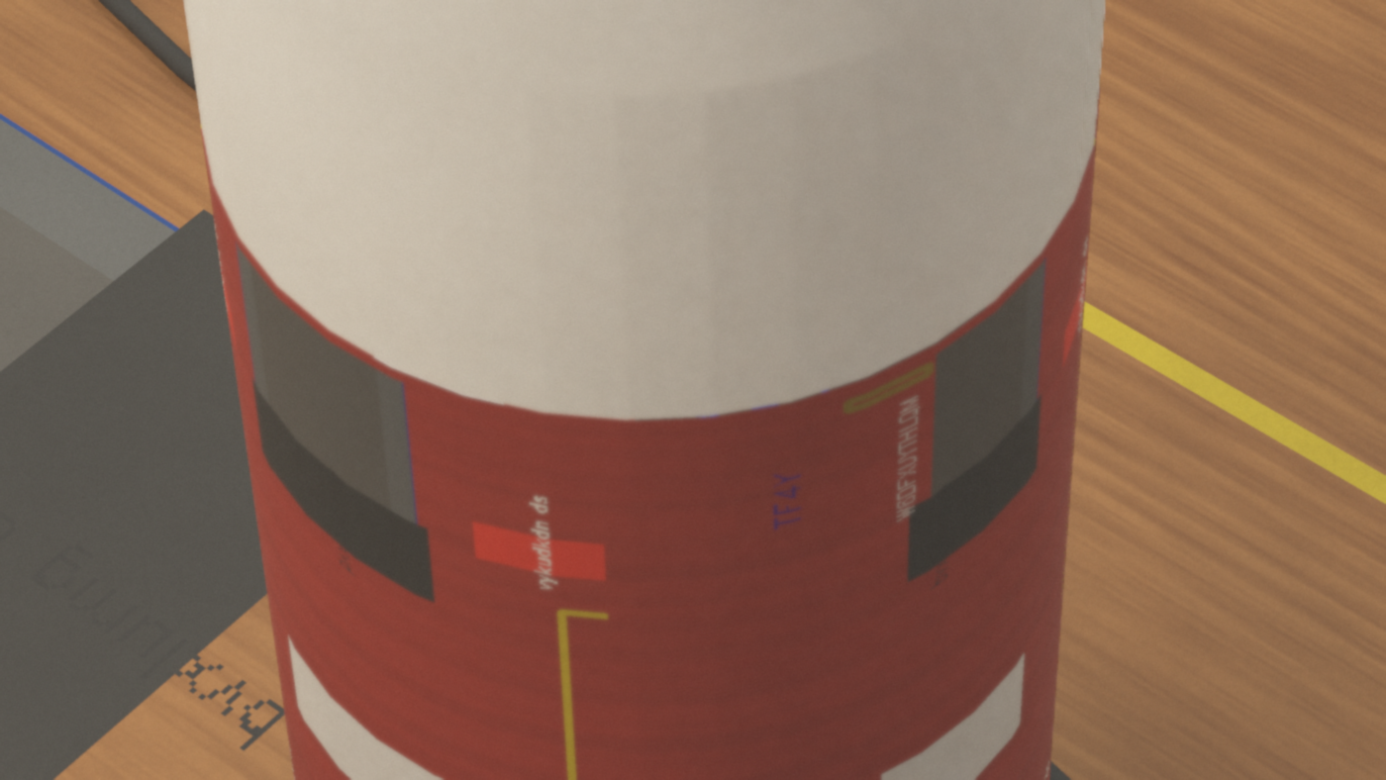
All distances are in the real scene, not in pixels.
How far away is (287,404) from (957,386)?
2.24 inches

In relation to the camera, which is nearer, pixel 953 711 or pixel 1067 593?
pixel 953 711

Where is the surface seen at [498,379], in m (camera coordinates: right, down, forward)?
(-0.015, -0.001, 0.346)

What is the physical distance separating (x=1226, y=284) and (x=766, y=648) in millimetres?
202

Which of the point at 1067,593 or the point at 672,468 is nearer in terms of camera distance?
the point at 672,468

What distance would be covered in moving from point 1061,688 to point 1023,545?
0.438ft

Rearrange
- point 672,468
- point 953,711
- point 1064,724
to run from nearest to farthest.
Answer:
point 672,468 → point 953,711 → point 1064,724

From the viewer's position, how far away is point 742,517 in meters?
0.36

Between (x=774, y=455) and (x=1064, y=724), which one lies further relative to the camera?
(x=1064, y=724)

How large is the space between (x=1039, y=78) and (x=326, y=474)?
2.84 inches

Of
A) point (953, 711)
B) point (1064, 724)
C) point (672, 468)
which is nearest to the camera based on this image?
point (672, 468)

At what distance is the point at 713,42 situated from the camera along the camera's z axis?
318 millimetres

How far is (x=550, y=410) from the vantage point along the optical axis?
13.66 inches

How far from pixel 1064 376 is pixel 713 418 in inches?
1.75

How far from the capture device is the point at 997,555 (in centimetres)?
38.2

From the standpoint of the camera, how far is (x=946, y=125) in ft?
1.09

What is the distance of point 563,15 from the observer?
31.7 cm

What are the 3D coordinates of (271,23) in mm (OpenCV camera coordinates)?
(-32, -28, 331)

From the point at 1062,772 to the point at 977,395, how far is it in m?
0.15

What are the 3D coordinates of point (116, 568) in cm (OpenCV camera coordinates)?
(-7.0, 2.2, 53.1)

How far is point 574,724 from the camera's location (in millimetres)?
377

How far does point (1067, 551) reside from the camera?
0.53 meters

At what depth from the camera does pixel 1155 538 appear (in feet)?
1.74
